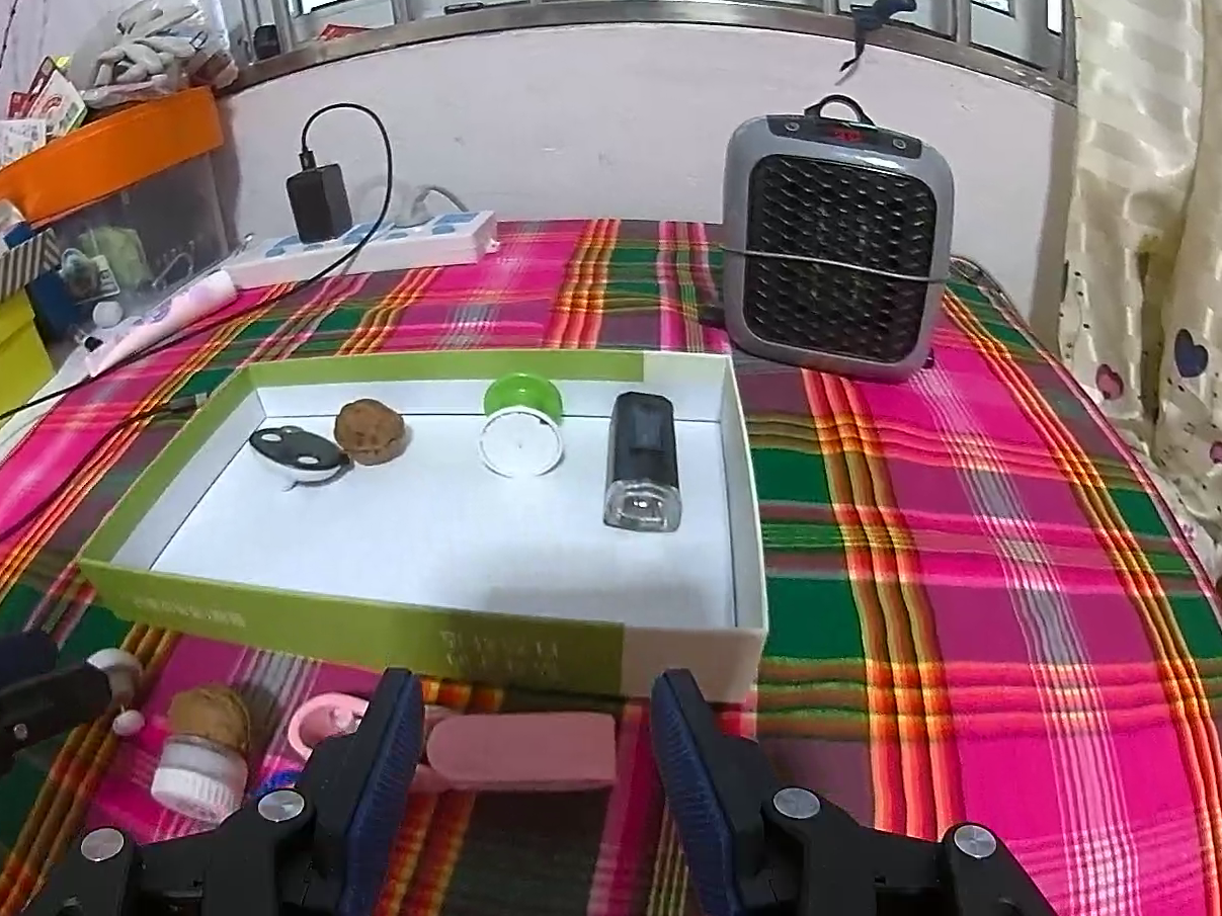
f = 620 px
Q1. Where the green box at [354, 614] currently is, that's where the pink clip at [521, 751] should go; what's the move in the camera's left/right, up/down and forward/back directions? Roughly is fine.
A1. 0.05 meters left; 0.03 meters up; 0.02 meters forward.

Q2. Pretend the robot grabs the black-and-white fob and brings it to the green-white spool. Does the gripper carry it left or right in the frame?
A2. Right.

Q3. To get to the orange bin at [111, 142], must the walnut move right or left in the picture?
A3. Left.

